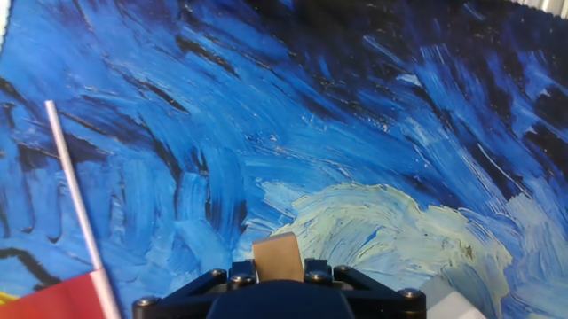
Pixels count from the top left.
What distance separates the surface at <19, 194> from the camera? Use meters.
That's 0.344m.
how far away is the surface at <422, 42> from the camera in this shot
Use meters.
About 0.343m.
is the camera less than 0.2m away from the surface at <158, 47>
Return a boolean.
False
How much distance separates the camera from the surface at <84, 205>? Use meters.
Maybe 0.346m.
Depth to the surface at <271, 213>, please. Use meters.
Somewhere near 0.345m.
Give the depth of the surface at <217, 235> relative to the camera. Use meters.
Roughly 0.345m.
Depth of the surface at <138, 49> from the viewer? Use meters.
That's 0.342m.
